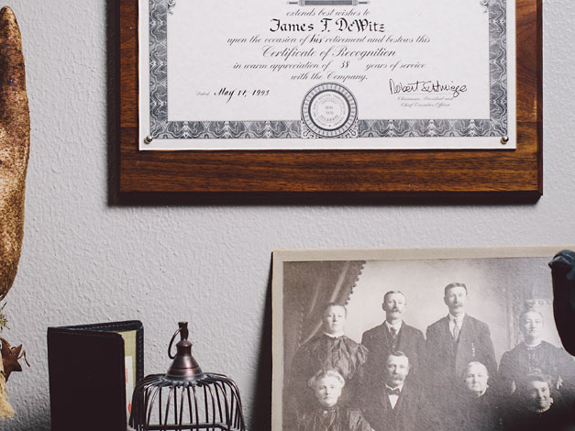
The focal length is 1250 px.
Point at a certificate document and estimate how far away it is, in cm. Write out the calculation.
Location: (327, 23)
Opposite edges: (140, 23), (514, 26)
Size in pixels = sqrt((514 - 140)^2 + (26 - 23)^2) = 374 px
Actual size ≈ 30.2 cm
Depth = focal length * actual size / size in pixels = 1250 * 30.2 / 374 = 100.9 cm
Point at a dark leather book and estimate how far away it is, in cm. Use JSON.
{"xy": [92, 418], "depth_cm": 90.5}
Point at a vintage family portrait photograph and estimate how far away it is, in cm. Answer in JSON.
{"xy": [417, 376], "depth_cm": 98.5}
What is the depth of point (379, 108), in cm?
100.7
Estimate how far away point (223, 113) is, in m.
1.00
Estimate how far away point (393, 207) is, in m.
1.02
